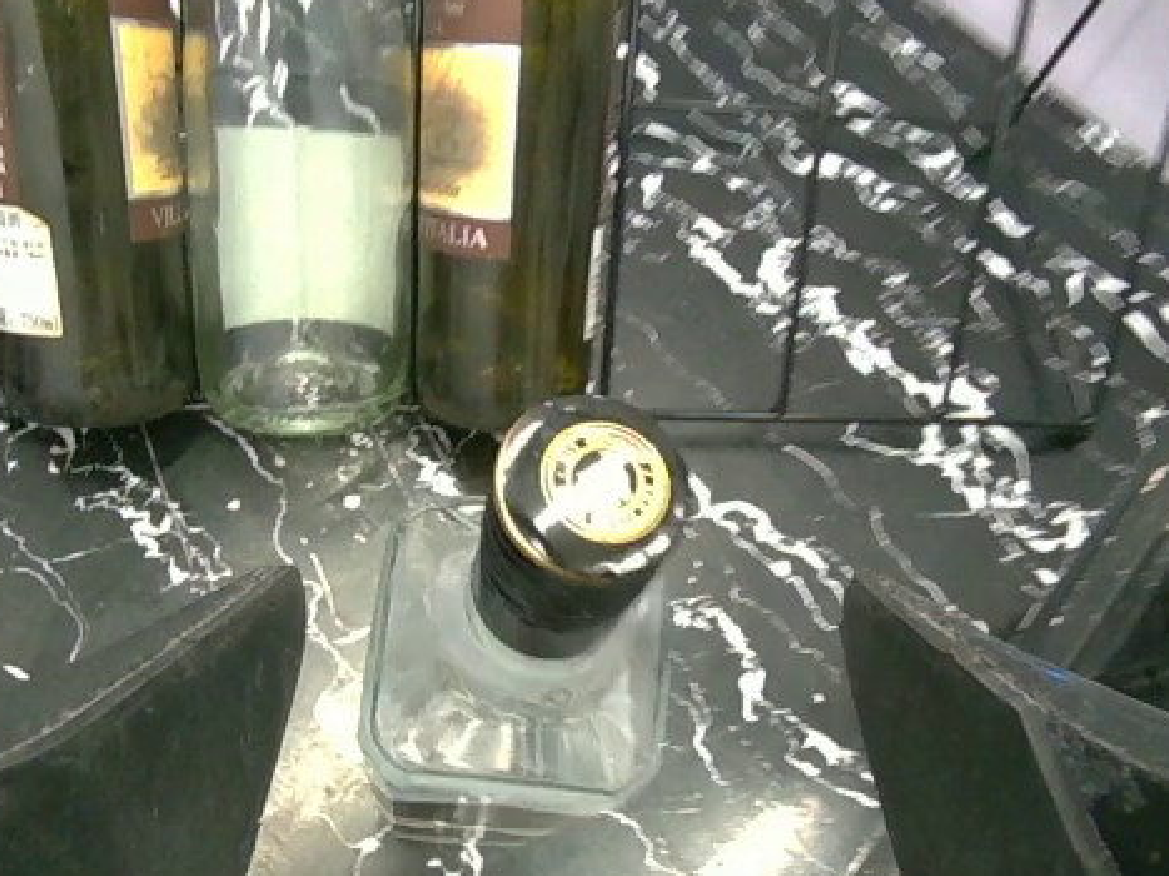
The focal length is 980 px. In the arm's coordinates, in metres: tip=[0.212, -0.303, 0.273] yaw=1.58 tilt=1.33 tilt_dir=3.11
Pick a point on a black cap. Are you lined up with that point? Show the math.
Black cap: pixel (584, 519)
Spot straight below the gripper: (572, 595)
Error right in the picture ≈ -0.002 m
Error up in the picture ≈ 0.005 m
Picture right, in the arm's axes = (cos(yaw), sin(yaw)) = (cos(1.58), sin(1.58)) = (-0.009, 1.000)
Picture up, in the arm's axes = (-sin(yaw), cos(yaw)) = (-1.000, -0.009)
Move = error right · picture right + error up · picture up = -0.002 · (-0.009, 1.000) + 0.005 · (-1.000, -0.009) = (-0.005, -0.002) m
New position = tip + move = (0.212, -0.303) + (-0.005, -0.002) = (0.207, -0.305) m
Length of the move = √((-0.005)² + (-0.002)²) = 0.005 m
Lined up (within 0.02 m)? 0.005 < 0.02, so yes
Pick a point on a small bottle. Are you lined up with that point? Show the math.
Small bottle: pixel (299, 68)
Spot straight below the gripper: (572, 595)
Error right in the picture ≈ -0.081 m
Error up in the picture ≈ 0.236 m
Picture right, in the arm's axes = (cos(yaw), sin(yaw)) = (cos(1.58), sin(1.58)) = (-0.009, 1.000)
Picture up, in the arm's axes = (-sin(yaw), cos(yaw)) = (-1.000, -0.009)
Move = error right · picture right + error up · picture up = -0.081 · (-0.009, 1.000) + 0.236 · (-1.000, -0.009) = (-0.235, -0.083) m
New position = tip + move = (0.212, -0.303) + (-0.235, -0.083) = (-0.023, -0.386) m
Length of the move = √((-0.235)² + (-0.083)²) = 0.249 m
Lined up (within 0.02 m)? 0.249 ≥ 0.02, so no
